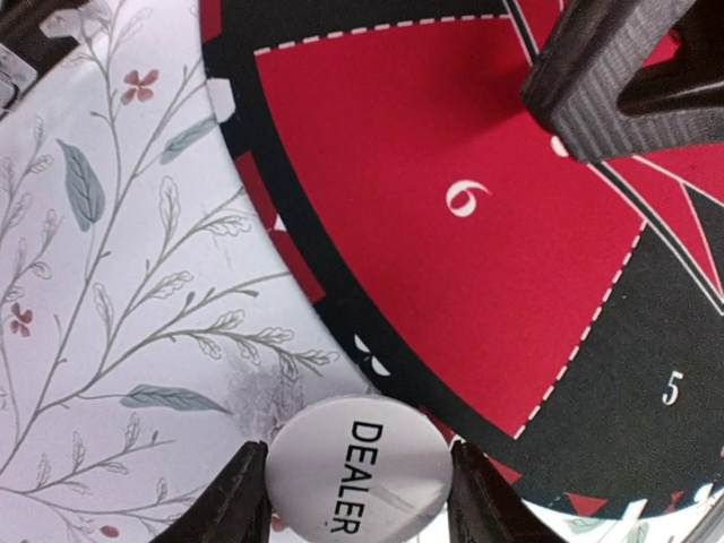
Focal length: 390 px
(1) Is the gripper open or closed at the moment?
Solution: The gripper is partly open, with its fingers apart around a white disc.
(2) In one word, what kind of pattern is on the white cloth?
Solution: Floral
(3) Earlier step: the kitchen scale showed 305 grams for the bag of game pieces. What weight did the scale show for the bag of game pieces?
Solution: 305 grams
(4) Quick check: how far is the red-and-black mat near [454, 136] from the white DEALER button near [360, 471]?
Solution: 3.7 inches
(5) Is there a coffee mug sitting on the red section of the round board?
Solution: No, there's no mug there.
